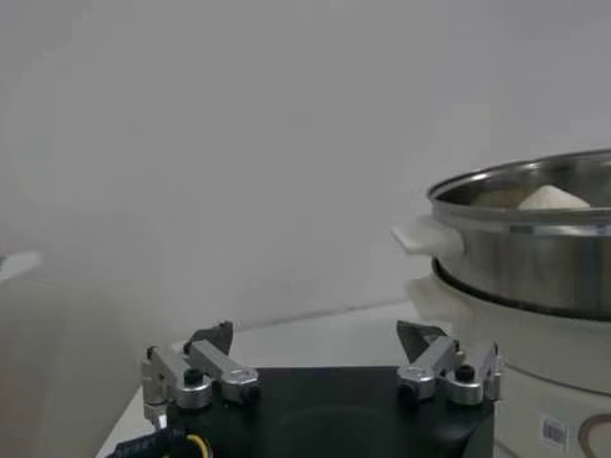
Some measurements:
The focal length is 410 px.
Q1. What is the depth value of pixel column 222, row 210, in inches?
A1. roughly 25.7in

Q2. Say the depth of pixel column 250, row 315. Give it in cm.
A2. roughly 69.2cm

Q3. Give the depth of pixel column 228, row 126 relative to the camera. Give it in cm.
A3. roughly 62.4cm

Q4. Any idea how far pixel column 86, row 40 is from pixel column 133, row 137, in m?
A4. roughly 0.150m

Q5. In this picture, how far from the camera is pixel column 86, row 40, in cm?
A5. roughly 58.7cm

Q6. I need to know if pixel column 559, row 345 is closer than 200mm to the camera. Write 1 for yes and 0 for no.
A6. 0

